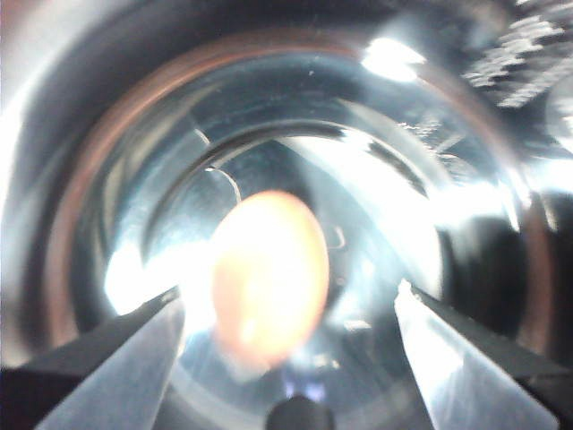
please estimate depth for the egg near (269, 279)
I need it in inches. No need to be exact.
5 inches
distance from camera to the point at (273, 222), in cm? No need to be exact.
12 centimetres
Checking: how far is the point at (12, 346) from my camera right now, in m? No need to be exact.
0.15 metres
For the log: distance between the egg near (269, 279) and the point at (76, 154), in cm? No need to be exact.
9 centimetres
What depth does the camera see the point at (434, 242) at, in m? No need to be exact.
0.18 metres
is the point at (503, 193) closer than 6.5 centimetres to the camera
no
